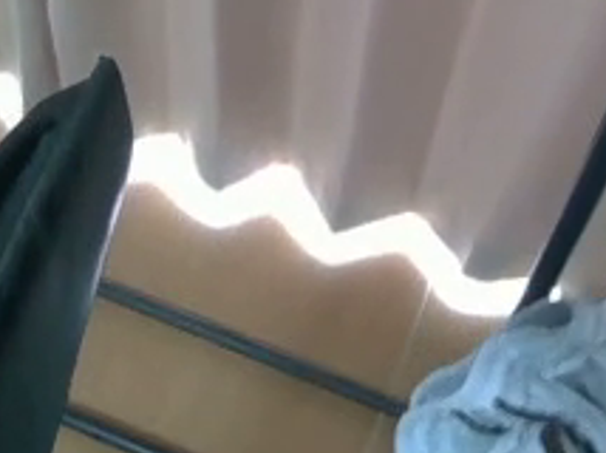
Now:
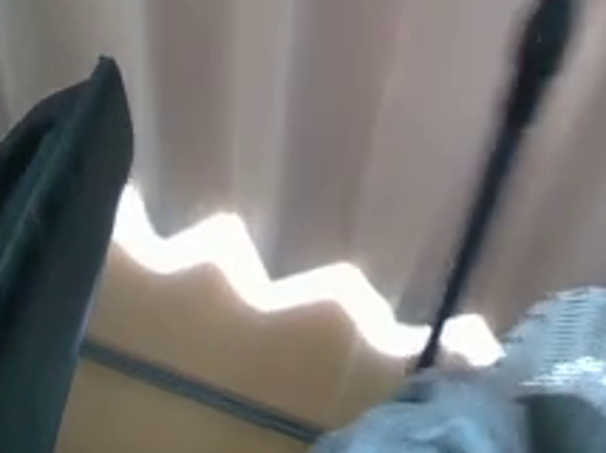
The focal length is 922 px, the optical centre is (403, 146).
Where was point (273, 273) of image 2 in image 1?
[335, 225]
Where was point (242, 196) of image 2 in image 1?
[301, 148]
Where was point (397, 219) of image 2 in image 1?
[472, 170]
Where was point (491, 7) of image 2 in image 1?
out of view
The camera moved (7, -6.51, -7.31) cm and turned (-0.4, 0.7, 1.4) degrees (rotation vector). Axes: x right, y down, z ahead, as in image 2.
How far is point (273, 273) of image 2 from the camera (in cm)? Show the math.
In image 1: (335, 225)
Lens distortion: small
Without the rotation = (335, 225) rotated by (0.4, -0.7, -1.4) degrees = (326, 220)
Disparity in x = 326 - 273 = 53 px
Pixels from centre = 326 - 403 = -77 px
Depth = (focal length · move right - pixels from centre · move ahead) / disparity = (922 · 7 - (-77) · (-7.31)) / 53 = (6454 - 562.87) / 53 = 5891.13 / 53 = 111.2 cm
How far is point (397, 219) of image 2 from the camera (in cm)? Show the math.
In image 1: (472, 170)
Lens distortion: small
Without the rotation = (472, 170) rotated by (0.4, -0.7, -1.4) degrees = (461, 162)
Disparity in x = 461 - 397 = 64 px
Pixels from centre = 461 - 403 = 58 px
Depth = (focal length · move right - pixels from centre · move ahead) / disparity = (922 · 7 - 58 · (-7.31)) / 64 = (6454 - (-423.98)) / 64 = 6877.98 / 64 = 107.5 cm
